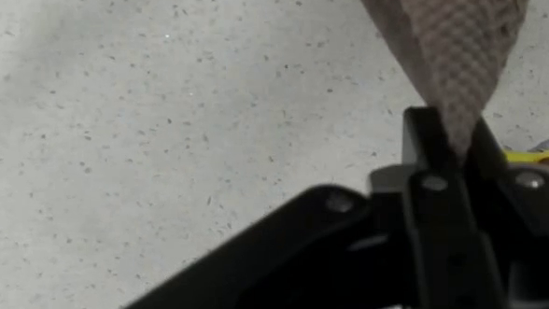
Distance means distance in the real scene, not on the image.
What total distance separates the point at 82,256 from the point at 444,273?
32.0 centimetres

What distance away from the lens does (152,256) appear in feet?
1.246

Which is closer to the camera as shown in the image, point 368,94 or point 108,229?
point 368,94

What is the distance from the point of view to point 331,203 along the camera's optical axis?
121 millimetres

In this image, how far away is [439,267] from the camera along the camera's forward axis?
9.4cm

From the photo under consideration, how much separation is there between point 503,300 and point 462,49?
0.073 metres

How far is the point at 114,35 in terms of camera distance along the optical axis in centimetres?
29.9

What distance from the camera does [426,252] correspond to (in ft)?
0.321

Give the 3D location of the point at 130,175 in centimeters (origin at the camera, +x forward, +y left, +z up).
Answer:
(34.6, 7.1, -0.9)

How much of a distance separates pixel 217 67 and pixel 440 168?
18.9cm

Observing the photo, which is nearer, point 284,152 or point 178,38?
point 178,38

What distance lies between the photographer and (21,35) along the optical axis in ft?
0.994

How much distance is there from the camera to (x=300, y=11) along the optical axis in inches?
11.18

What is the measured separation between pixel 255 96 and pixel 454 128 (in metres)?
0.173

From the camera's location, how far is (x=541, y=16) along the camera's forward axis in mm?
275

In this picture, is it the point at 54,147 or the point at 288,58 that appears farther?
the point at 54,147

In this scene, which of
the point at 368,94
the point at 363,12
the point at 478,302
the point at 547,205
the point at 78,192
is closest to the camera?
the point at 478,302

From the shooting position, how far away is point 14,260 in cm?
39.0

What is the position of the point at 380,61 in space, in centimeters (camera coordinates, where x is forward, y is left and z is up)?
(29.5, -4.7, 4.1)

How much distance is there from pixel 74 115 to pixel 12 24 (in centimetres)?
5.0

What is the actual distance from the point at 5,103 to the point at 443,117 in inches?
9.45

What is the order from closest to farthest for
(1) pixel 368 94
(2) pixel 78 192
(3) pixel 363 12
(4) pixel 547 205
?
(4) pixel 547 205 < (3) pixel 363 12 < (1) pixel 368 94 < (2) pixel 78 192

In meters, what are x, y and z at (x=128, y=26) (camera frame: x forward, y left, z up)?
(0.296, 0.063, 0.056)
